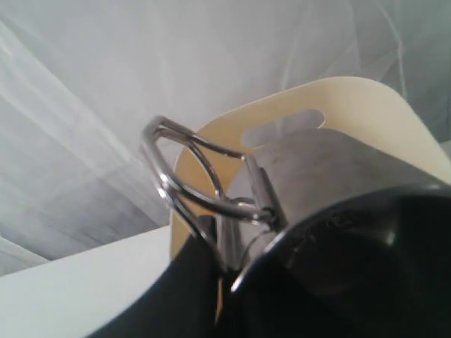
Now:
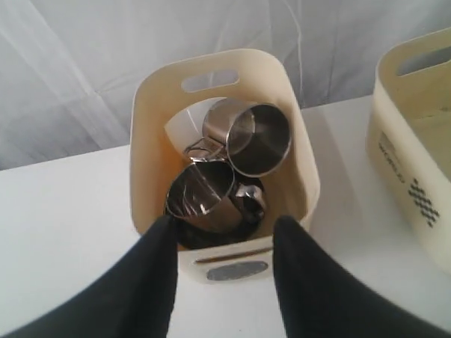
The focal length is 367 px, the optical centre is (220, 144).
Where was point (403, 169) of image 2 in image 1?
out of view
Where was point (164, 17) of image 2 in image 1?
[208, 52]
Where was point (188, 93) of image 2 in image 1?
[253, 150]
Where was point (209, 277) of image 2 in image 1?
out of view
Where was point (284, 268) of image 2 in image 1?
on the gripper
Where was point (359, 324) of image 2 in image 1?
on the gripper
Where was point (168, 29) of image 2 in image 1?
[215, 67]
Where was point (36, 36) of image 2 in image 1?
[53, 102]
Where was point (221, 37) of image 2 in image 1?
[288, 65]
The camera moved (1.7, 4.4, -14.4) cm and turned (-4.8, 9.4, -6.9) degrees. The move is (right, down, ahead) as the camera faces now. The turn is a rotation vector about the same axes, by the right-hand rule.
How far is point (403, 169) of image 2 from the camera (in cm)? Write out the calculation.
Same point in image 1: out of view, so can't triangulate
Depth: about 39.5 cm
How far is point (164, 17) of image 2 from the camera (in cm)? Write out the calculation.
Same point in image 1: (208, 52)
Lens distortion: small
Corrected for the turn = (208, 52) rotated by (4.8, -9.4, 6.9) degrees = (160, 12)
Disparity in y = 12 - 17 = -5 px, too small to triangulate
Depth: about 49.0 cm
